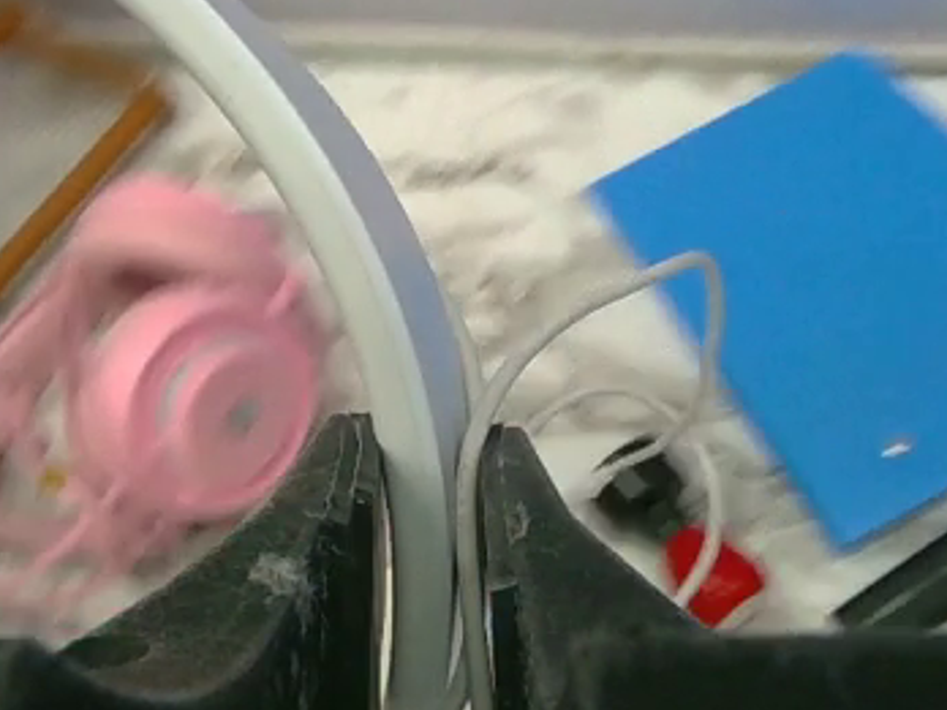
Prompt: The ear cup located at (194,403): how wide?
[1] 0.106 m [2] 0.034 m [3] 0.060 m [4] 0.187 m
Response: [1]

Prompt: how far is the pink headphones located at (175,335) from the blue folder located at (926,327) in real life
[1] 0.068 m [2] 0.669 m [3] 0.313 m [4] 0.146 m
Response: [3]

